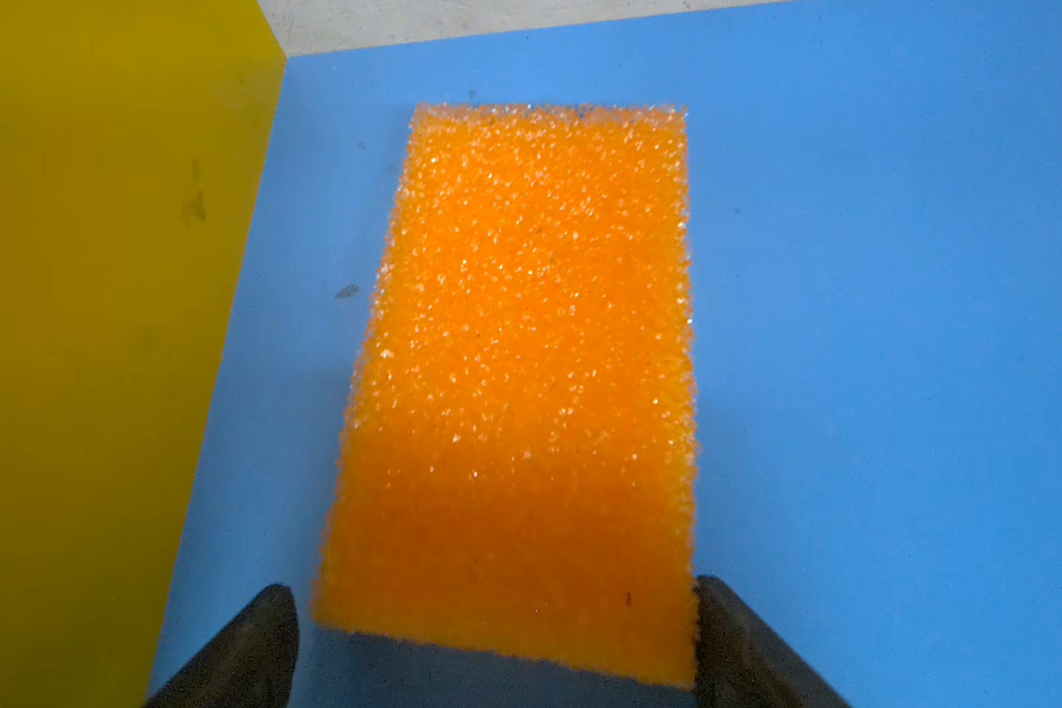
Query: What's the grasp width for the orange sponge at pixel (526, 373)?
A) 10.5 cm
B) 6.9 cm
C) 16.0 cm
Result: B
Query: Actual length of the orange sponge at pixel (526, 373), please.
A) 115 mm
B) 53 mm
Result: A
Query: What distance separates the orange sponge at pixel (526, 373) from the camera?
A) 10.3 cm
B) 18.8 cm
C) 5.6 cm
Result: A
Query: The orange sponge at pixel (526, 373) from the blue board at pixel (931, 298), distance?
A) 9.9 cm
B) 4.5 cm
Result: A
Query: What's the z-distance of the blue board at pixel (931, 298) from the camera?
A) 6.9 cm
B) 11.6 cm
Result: B
